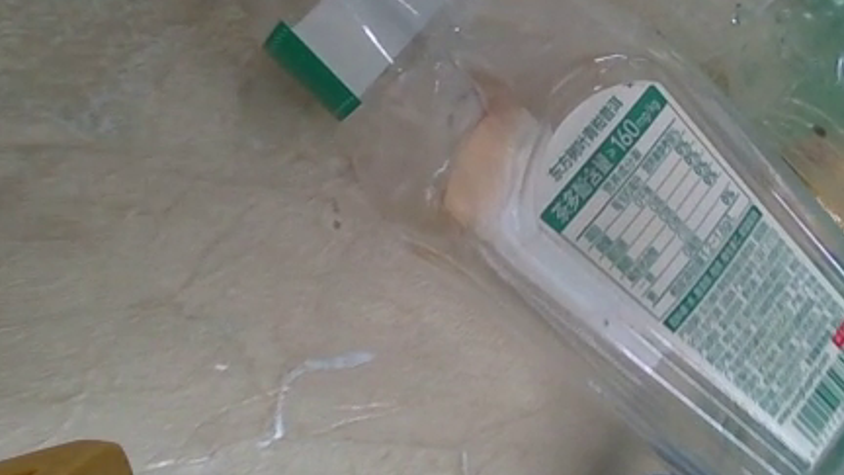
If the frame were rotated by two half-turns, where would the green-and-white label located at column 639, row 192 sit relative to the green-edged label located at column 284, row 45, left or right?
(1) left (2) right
2
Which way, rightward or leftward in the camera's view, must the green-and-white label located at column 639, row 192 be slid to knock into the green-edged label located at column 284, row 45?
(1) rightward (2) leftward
2
